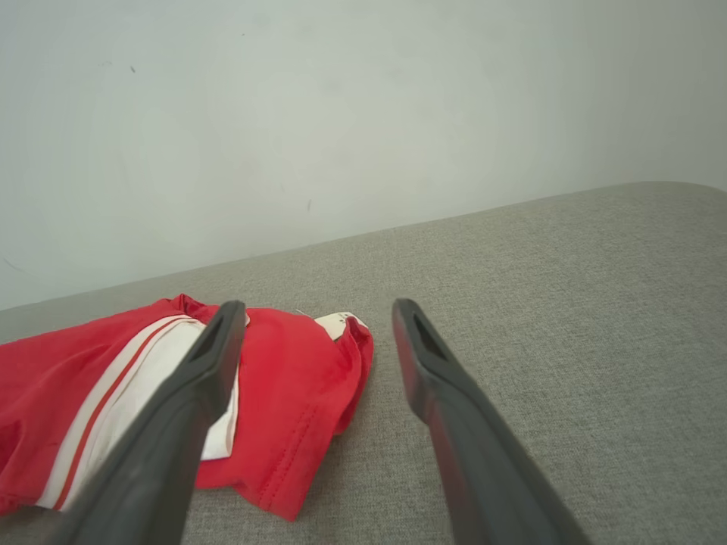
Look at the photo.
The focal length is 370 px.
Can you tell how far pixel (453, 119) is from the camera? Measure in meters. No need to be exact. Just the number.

0.50

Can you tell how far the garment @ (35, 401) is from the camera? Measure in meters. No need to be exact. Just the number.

0.19

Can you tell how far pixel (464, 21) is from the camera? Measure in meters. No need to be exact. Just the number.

0.45

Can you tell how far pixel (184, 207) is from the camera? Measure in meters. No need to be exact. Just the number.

0.56

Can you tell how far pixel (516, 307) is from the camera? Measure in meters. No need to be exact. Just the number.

0.26

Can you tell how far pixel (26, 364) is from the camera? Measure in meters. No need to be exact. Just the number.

0.21

